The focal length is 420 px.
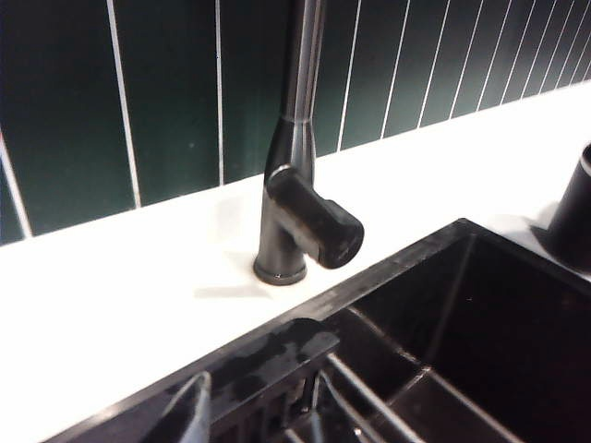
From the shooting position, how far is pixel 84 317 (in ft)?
1.03

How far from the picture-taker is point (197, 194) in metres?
0.37

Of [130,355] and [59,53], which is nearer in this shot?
[59,53]

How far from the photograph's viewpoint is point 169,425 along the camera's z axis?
0.08 meters

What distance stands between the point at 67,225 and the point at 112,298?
0.216 feet

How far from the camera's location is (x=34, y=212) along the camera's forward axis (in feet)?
0.95

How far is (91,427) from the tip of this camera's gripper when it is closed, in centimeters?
19.7

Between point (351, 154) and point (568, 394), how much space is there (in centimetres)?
33.7

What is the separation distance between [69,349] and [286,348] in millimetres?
148

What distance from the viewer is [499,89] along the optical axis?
68.0cm

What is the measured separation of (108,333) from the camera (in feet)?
1.00

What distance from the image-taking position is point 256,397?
0.873 ft

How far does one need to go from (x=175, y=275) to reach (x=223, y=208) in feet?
0.24

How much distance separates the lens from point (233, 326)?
31.9cm

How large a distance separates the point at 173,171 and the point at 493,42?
0.50 meters

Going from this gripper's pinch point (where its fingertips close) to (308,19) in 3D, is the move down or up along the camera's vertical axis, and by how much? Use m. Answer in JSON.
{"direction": "up", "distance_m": 0.166}

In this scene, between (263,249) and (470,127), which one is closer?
(263,249)

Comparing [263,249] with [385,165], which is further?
[385,165]

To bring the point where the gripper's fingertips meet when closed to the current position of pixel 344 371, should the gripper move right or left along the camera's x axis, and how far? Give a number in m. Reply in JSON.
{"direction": "right", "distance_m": 0.039}

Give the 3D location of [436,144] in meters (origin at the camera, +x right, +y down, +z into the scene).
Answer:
(0.188, -0.111, 0.595)

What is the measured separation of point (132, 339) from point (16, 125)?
0.524 ft

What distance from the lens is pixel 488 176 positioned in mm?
598

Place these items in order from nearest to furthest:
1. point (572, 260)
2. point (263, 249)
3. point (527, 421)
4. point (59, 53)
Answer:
point (59, 53) → point (263, 249) → point (572, 260) → point (527, 421)

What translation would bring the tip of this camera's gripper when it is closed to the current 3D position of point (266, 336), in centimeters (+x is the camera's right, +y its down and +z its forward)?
(-1.8, 4.5, 21.1)

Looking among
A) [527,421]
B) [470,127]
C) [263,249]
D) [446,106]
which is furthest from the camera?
[470,127]

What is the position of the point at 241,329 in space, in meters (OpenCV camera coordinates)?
(-0.047, 0.081, 0.318)

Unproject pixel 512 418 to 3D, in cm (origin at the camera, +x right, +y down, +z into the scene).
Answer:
(23.8, 22.3, 47.8)
